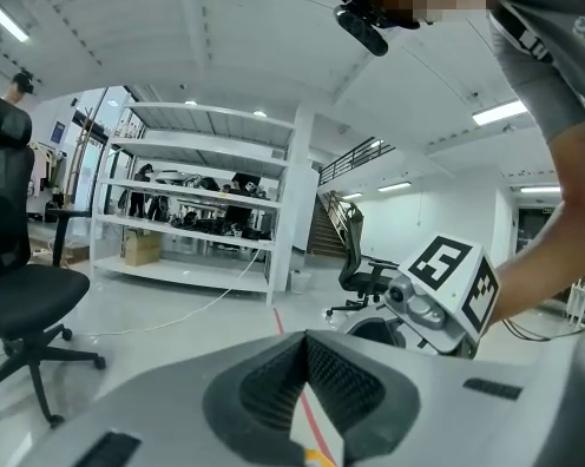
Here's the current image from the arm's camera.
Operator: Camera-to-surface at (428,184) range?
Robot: About 424 cm
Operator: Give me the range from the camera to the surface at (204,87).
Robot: About 243 cm
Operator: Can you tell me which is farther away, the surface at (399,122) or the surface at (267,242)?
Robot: The surface at (399,122)
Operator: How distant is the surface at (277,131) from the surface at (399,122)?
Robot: About 235 cm
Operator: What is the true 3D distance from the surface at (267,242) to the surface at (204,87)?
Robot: About 292 cm
